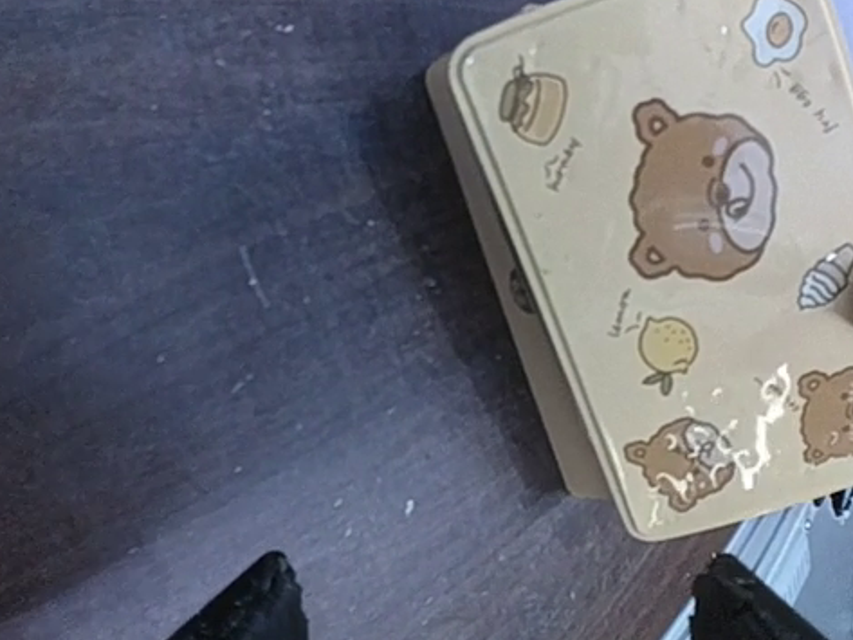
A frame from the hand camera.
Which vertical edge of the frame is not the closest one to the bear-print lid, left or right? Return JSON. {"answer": "left"}
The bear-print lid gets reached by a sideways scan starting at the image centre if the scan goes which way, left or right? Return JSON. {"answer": "right"}
